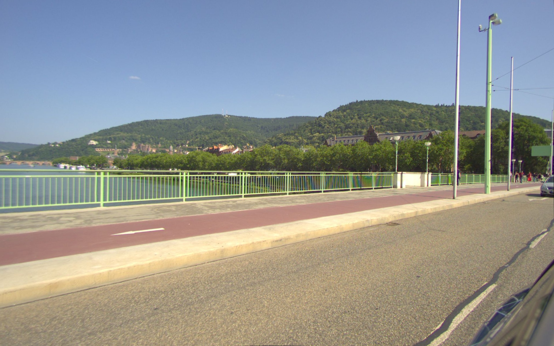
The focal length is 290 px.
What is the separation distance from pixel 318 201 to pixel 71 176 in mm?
8020

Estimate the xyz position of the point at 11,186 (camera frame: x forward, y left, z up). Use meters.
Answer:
(6.96, 6.37, -0.38)

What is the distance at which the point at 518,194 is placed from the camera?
1982 cm

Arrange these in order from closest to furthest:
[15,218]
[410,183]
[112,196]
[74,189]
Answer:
[15,218], [74,189], [112,196], [410,183]

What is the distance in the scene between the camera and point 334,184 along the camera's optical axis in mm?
15349

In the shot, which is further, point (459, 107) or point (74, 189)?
point (459, 107)

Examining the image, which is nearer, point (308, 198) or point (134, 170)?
point (134, 170)

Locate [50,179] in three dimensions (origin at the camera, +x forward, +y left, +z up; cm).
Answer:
(749, 582, -24)

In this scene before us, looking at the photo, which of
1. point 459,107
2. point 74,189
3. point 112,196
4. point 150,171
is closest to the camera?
point 74,189

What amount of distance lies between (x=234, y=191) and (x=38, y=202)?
5.96 m

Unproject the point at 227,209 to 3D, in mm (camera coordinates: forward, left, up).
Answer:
(8512, 1360, -1144)

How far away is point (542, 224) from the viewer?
8.25 m

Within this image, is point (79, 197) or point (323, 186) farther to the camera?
point (323, 186)

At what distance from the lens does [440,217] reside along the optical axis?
9.40 metres

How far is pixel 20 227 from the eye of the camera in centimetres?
568

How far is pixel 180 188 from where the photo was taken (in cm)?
980

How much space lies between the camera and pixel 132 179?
8793mm

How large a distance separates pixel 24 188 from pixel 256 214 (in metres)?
5.84

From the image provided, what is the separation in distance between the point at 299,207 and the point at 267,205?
1.10 metres

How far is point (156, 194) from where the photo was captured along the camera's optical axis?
919 centimetres

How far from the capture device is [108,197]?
27.6 feet

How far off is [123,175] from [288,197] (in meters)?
6.16

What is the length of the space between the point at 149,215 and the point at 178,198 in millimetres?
2465
